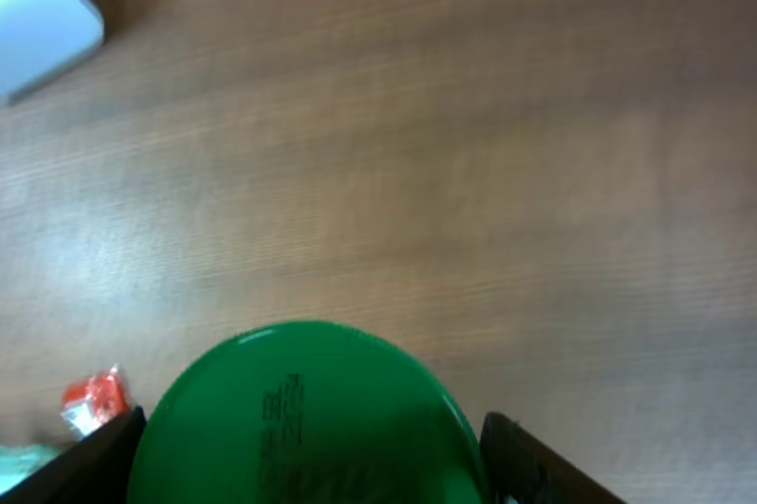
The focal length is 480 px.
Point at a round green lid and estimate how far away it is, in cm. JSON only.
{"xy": [310, 433], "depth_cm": 7.9}
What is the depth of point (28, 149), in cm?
26.7
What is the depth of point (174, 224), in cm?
25.5
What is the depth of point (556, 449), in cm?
23.1
